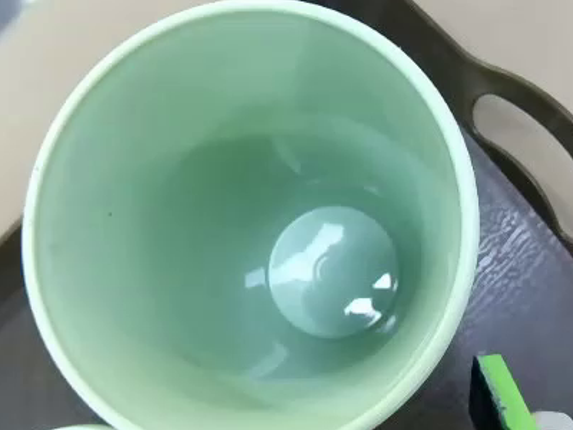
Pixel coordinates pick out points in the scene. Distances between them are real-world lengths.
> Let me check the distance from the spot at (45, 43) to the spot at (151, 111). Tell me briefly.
0.260 meters
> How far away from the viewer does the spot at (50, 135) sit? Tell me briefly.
I'd say 0.099 meters.
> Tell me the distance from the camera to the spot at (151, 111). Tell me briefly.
About 0.107 meters from the camera.
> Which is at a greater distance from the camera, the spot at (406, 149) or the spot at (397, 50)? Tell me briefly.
The spot at (406, 149) is the farther one.
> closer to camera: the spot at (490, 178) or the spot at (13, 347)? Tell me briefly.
The spot at (490, 178) is closer to the camera.
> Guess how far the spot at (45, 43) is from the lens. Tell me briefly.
Roughly 0.311 meters from the viewpoint.
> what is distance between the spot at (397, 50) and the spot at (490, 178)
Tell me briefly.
It comes to 0.173 meters.
